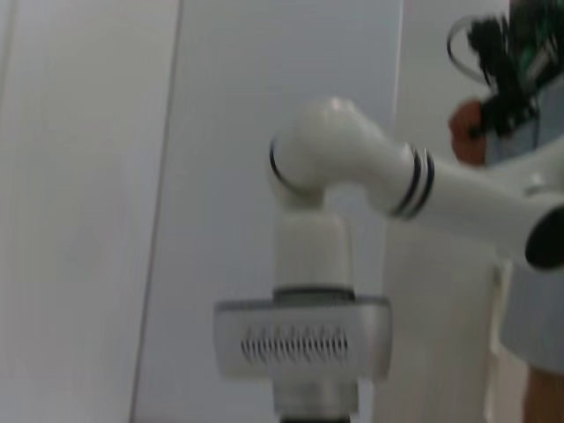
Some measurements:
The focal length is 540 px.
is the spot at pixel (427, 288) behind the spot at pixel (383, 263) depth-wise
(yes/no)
Yes
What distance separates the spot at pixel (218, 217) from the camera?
Around 897 mm
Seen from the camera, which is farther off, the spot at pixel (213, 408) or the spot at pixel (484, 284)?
The spot at pixel (484, 284)
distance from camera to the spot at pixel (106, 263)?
Around 754 mm
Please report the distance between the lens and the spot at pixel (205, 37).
Around 953 mm
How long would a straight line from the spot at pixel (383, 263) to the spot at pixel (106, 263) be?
Around 420 mm
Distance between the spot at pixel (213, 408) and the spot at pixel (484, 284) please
Around 1215 mm
